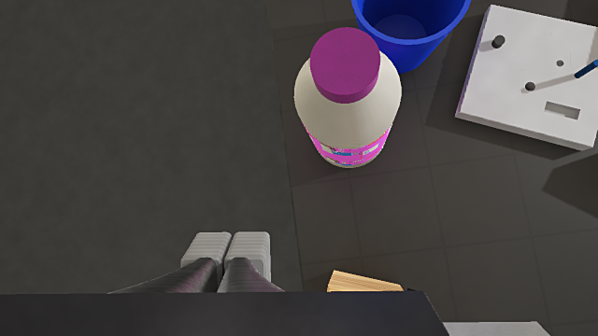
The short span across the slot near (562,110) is 0.8 cm.
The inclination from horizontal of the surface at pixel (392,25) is 0°.
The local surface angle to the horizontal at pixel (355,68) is 0°.
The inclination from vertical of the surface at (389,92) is 29°.
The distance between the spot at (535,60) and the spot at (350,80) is 18.8 cm.
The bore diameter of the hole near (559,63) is 0.5 cm.
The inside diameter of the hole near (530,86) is 0.7 cm.
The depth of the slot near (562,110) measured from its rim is 0.5 cm.
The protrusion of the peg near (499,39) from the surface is 0.6 cm.
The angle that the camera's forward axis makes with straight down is 11°.
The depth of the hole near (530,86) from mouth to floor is 1.0 cm.
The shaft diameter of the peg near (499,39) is 0.7 cm.
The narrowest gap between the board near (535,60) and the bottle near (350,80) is 5.0 cm.
